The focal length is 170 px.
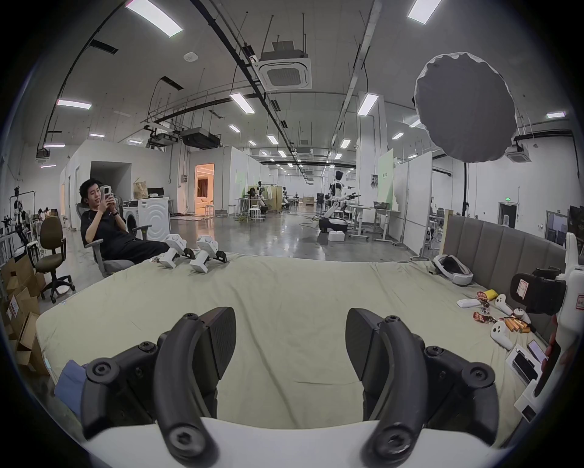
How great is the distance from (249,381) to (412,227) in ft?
11.34

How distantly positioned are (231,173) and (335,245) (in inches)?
214.45

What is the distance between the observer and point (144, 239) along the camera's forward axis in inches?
48.07

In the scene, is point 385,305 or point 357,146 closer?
point 385,305

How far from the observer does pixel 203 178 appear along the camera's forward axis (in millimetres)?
6730

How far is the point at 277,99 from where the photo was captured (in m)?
5.46

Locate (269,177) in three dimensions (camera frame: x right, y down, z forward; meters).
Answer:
(-1.000, -2.555, 7.353)

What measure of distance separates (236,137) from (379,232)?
7013mm

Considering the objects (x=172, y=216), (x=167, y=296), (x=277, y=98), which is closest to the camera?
(x=167, y=296)

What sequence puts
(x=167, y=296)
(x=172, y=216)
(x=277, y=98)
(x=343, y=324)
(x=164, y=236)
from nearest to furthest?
(x=343, y=324) < (x=167, y=296) < (x=164, y=236) < (x=277, y=98) < (x=172, y=216)

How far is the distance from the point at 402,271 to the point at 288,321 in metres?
0.74

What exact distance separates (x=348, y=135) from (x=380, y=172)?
3.29 m

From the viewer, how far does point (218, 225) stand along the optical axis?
5.04 m

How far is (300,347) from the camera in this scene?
1.246 feet

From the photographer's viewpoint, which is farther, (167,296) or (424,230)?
(424,230)

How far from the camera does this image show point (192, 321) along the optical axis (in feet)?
0.24

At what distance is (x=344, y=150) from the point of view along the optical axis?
22.377 feet

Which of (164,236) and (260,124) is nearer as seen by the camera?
(164,236)

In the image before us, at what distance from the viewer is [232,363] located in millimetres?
309

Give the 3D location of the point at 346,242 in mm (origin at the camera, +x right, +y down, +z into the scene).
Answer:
(1125, 169, 3459)

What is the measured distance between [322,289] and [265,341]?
355 mm

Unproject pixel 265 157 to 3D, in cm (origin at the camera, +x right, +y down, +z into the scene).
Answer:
(-122.7, -351.3, 735.5)

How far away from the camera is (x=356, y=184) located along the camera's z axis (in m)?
5.68
